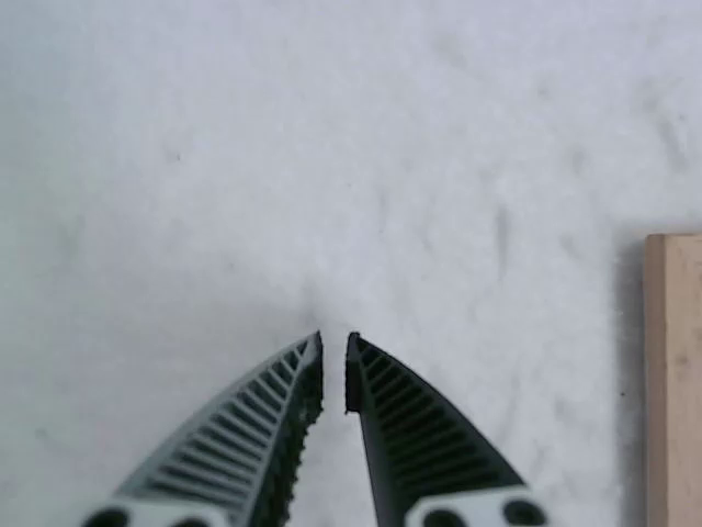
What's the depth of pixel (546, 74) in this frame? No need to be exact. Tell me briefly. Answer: Somewhere near 0.13 metres.
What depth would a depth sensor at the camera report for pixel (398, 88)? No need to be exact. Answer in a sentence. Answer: Pixel (398, 88) sits about 0.13 metres away.
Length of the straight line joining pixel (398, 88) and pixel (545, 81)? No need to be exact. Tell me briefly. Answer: About 0.04 metres apart.
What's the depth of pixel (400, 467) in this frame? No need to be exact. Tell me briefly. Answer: About 0.09 metres.
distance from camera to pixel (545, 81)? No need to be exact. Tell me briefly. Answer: 0.13 metres, roughly.
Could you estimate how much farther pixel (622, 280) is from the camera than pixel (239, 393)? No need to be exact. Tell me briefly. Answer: By about 0.03 metres.
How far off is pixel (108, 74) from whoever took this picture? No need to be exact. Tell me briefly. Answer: About 0.13 metres from the camera.
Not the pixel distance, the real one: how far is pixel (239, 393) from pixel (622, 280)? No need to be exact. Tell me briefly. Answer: Around 0.10 metres, point to point.
